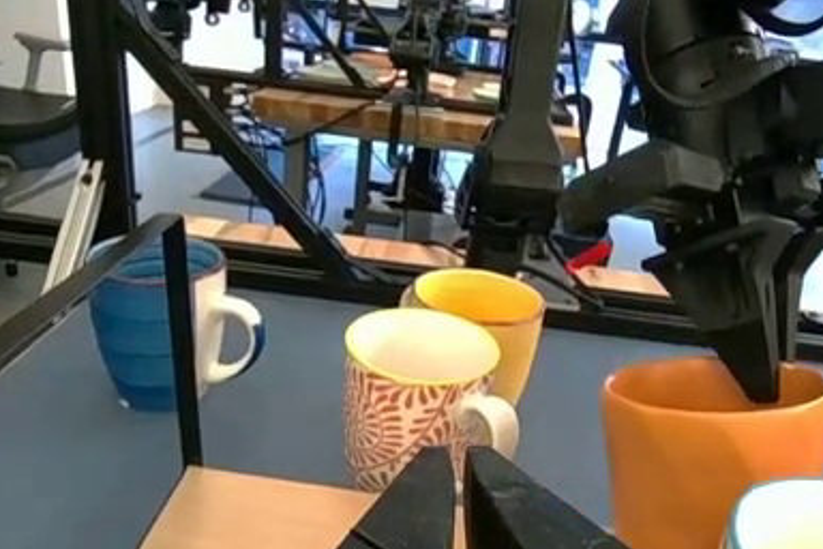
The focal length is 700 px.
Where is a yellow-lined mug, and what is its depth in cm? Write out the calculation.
Pixel: (479, 294)
Opposite edges: (439, 270), (532, 359)
Size in pixels = √((532 − 439)² + (359 − 270)²) = 129 px
Actual size ≈ 8.6 cm
Distance from the camera = focal length × actual size ÷ size in pixels = 700 × 8.6 ÷ 129 = 46.7 cm
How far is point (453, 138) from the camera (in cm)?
153.7
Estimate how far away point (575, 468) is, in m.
0.454
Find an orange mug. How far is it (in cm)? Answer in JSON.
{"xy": [697, 442], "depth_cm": 26.8}
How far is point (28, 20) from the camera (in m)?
2.359
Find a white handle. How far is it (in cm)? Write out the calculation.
Pixel: (479, 408)
Opposite edges: (466, 397), (517, 439)
Size in pixels = √((517 − 466)² + (439 − 397)²) = 66 px
Actual size ≈ 3.3 cm
Distance from the camera = focal length × actual size ÷ size in pixels = 700 × 3.3 ÷ 66 = 35.0 cm
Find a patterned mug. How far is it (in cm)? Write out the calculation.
Pixel: (421, 354)
Opposite edges: (346, 399), (502, 399)
Size in pixels = 502 − 346 = 156 px
Actual size ≈ 8.1 cm
Distance from the camera = focal length × actual size ÷ size in pixels = 700 × 8.1 ÷ 156 = 36.3 cm
